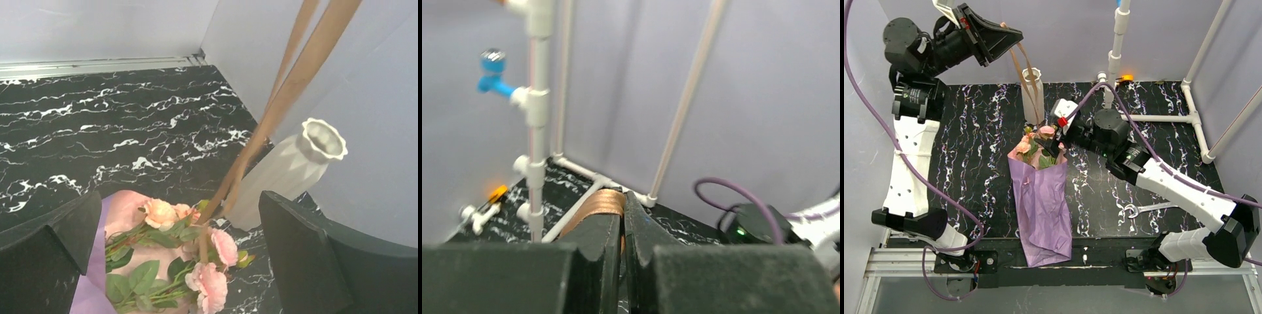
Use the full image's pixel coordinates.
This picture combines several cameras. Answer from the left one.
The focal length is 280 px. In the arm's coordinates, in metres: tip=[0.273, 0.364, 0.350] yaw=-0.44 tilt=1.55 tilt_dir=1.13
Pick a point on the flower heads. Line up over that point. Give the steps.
Flower heads: pixel (224, 247)
Where the gripper would land: (105, 313)
Gap right in the image ~ 0.157 m
Gap up in the image ~ 0.087 m
Image right, in the arm's axes = (cos(yaw), sin(yaw)) = (cos(-0.44), sin(-0.44)) = (0.905, -0.426)
Image up, in the arm's axes = (-sin(yaw), cos(yaw)) = (0.426, 0.905)
Move = gap right * image right + gap up * image up = 0.157 * (0.905, -0.426) + 0.087 * (0.426, 0.905) = (0.179, 0.012) m
New position = tip + move = (0.273, 0.364) + (0.179, 0.012) = (0.452, 0.376) m
Distance to move = sqrt(0.179**2 + 0.012**2) = 0.179 m
Already lined up (within 0.02 m)? 0.179 >= 0.02, so no
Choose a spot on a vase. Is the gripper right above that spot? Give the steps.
Vase: pixel (290, 171)
Where the gripper would land: (105, 313)
Gap right in the image ~ 0.206 m
Gap up in the image ~ 0.153 m
Image right, in the arm's axes = (cos(yaw), sin(yaw)) = (cos(-0.44), sin(-0.44)) = (0.905, -0.426)
Image up, in the arm's axes = (-sin(yaw), cos(yaw)) = (0.426, 0.905)
Move = gap right * image right + gap up * image up = 0.206 * (0.905, -0.426) + 0.153 * (0.426, 0.905) = (0.252, 0.051) m
New position = tip + move = (0.273, 0.364) + (0.252, 0.051) = (0.525, 0.415) m
Distance to move = sqrt(0.252**2 + 0.051**2) = 0.257 m
Lined up (within 0.02 m)? 0.257 >= 0.02, so no
